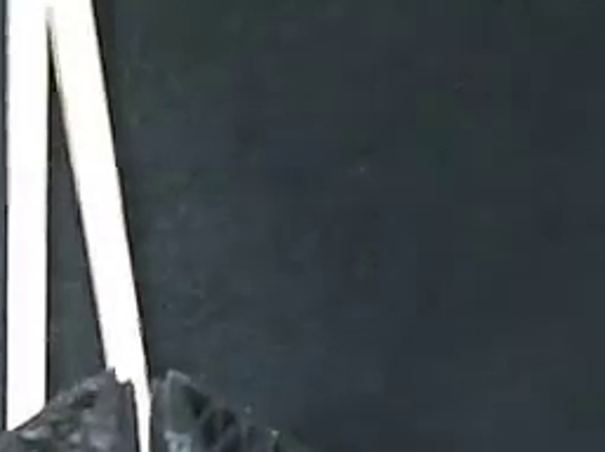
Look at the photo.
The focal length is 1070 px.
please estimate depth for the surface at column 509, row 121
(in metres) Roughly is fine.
0.19 m

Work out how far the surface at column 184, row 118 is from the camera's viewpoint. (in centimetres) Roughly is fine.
18 cm

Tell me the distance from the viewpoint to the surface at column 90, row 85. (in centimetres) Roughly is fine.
17 cm

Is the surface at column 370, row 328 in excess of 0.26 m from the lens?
no

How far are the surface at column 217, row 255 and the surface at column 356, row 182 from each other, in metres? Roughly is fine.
0.03 m

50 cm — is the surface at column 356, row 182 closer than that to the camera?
yes

